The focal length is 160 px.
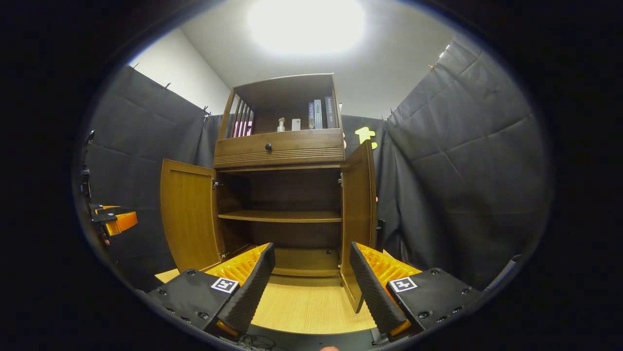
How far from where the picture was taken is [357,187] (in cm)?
36.0

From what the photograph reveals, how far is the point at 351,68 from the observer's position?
1.481 m

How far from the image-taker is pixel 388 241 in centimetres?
117.8

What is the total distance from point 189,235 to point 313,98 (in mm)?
1044

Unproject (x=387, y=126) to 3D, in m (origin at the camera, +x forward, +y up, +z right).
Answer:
(1.424, 0.621, 0.781)

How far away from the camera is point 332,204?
35.97 inches

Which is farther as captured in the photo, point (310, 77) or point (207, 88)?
point (207, 88)

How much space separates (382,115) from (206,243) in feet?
6.691

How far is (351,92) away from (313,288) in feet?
7.149

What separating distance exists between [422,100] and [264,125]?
1130mm

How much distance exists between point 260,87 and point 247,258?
38.74 inches

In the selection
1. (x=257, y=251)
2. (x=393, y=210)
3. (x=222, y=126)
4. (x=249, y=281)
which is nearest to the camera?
(x=249, y=281)

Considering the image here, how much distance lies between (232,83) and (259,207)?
2.355 metres

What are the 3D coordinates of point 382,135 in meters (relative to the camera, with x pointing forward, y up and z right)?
(1.435, 0.512, 0.720)

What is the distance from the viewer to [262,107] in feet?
3.209

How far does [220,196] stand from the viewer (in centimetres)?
63.6

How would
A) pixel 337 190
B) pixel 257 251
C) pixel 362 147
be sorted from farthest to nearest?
pixel 337 190 → pixel 362 147 → pixel 257 251

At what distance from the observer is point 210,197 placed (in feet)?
1.881

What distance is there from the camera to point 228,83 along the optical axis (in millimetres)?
1801

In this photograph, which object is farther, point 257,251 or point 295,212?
point 295,212

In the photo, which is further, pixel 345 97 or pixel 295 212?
pixel 345 97

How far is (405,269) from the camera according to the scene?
7.9cm

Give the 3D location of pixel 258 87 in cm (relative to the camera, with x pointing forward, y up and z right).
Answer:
(75.2, 62.7, -32.5)
